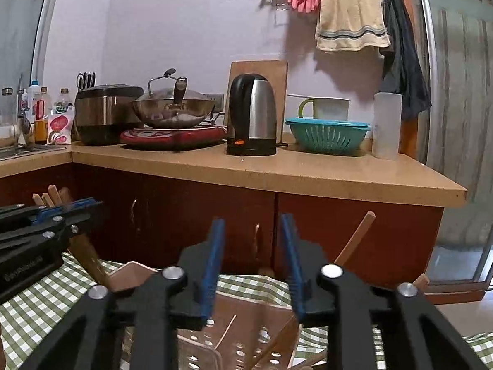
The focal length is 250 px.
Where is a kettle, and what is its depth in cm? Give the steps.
Position in the image: (252, 118)
Opposite edges: (229, 114), (275, 115)
Apparent span = √((275 − 229)² + (115 − 114)²) = 46 px
True span ≈ 13.2 cm
Distance from the camera = focal length × true span ÷ apparent span = 250 × 13.2 ÷ 46 = 71.7 cm
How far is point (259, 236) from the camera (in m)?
0.547
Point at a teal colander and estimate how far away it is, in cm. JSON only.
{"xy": [321, 136], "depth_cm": 74.9}
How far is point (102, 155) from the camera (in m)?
0.658
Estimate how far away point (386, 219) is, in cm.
45.3
